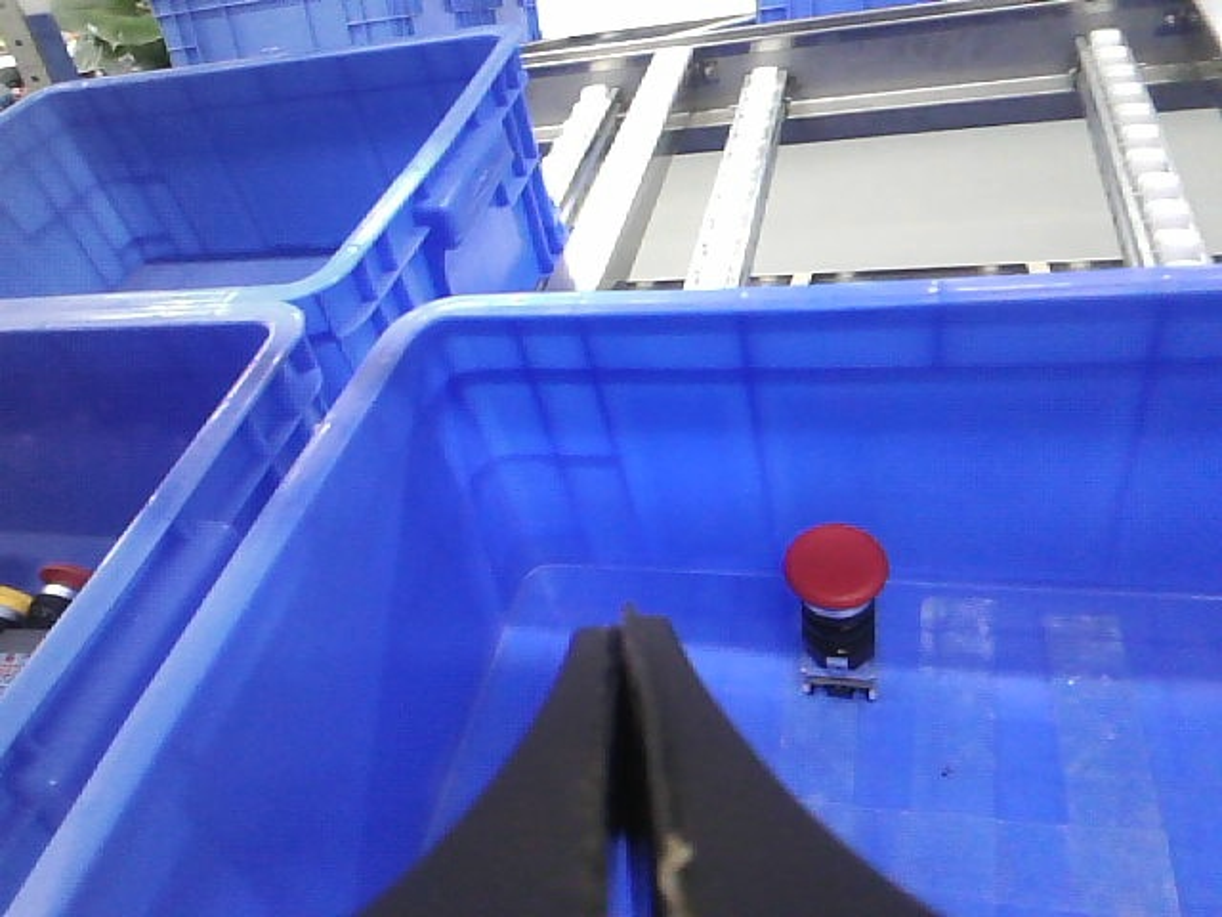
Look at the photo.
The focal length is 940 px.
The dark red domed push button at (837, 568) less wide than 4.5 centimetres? yes
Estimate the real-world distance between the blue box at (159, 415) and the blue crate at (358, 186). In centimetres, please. about 33.0 centimetres
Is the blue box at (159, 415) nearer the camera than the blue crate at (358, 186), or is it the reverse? the blue box
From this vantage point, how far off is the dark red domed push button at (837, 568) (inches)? about 14.1 inches
